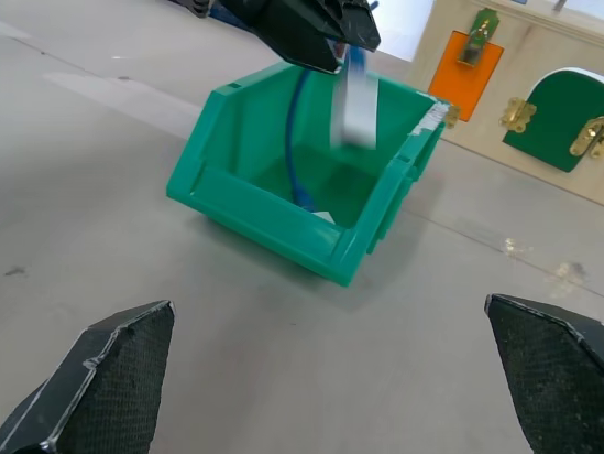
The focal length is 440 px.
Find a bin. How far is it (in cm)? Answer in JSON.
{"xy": [262, 214], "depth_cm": 23.8}
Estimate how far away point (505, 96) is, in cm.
44.8
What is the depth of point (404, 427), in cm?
20.2
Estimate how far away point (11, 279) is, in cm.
22.2
